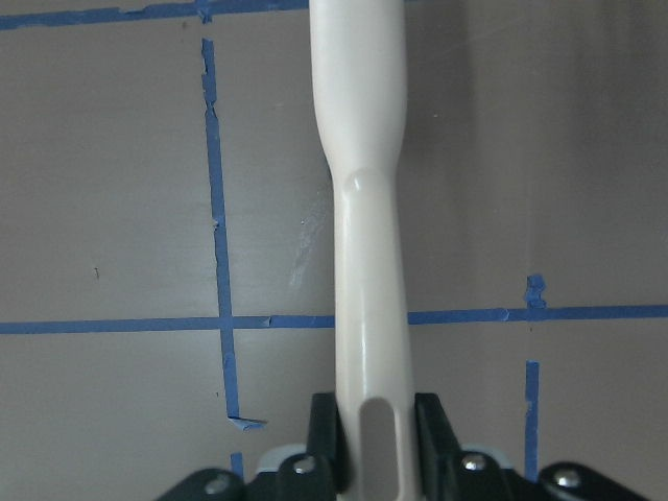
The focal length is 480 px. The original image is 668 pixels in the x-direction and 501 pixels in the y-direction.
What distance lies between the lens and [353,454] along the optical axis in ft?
0.456

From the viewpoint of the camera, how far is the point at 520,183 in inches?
14.14

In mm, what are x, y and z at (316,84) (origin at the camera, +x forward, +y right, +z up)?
(195, -8, 68)

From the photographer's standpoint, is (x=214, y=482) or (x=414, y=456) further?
(x=414, y=456)

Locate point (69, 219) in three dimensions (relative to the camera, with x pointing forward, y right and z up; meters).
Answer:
(0.382, -0.211, 0.026)

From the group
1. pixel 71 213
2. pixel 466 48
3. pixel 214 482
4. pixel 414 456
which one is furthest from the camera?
pixel 71 213

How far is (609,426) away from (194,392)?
334mm

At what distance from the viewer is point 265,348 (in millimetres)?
389

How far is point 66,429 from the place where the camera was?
40.9 cm

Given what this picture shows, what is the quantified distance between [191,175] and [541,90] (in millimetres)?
267

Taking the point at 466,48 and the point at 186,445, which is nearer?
the point at 466,48

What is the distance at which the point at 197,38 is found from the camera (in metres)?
0.357

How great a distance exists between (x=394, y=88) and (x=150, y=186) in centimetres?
25.2

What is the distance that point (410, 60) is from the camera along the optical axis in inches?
13.83

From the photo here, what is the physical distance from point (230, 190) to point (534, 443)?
0.314m

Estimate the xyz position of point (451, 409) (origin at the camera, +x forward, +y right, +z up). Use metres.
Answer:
(0.387, 0.092, -0.126)

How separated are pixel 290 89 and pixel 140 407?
285 mm

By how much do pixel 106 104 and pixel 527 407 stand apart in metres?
0.403

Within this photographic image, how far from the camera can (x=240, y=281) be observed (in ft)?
1.253

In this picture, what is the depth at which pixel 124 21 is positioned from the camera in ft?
1.175

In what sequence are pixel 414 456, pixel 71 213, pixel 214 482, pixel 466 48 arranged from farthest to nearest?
pixel 71 213, pixel 466 48, pixel 414 456, pixel 214 482

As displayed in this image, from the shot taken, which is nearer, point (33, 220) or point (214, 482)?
point (214, 482)

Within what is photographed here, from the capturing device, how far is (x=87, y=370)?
40.0 centimetres
